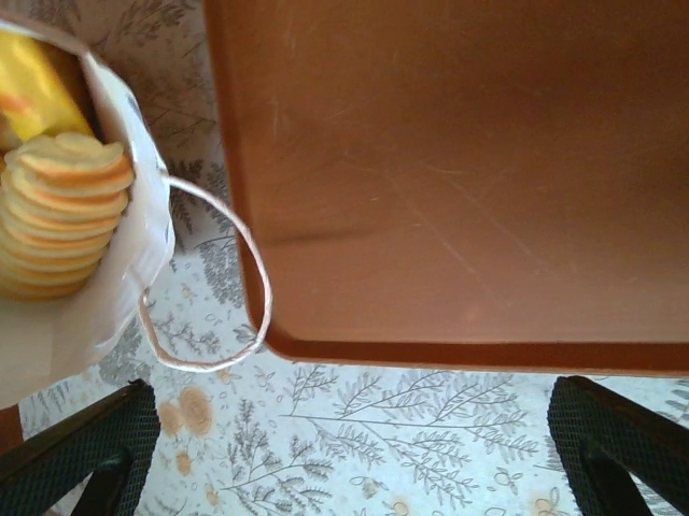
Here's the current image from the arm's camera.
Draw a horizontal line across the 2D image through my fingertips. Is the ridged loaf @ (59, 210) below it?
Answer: No.
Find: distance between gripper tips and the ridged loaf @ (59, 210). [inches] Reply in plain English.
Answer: The gap is 8.7 in.
